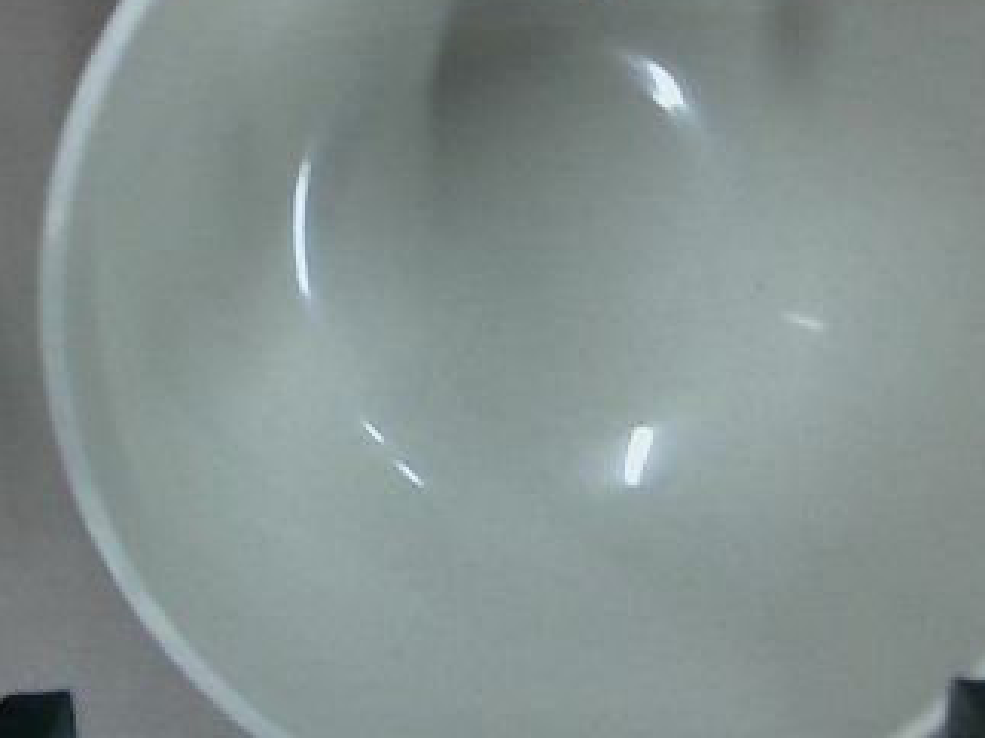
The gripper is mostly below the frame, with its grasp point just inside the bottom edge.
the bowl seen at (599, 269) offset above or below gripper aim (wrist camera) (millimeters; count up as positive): 34
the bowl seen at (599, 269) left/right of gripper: right
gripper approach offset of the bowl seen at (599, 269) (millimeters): 109
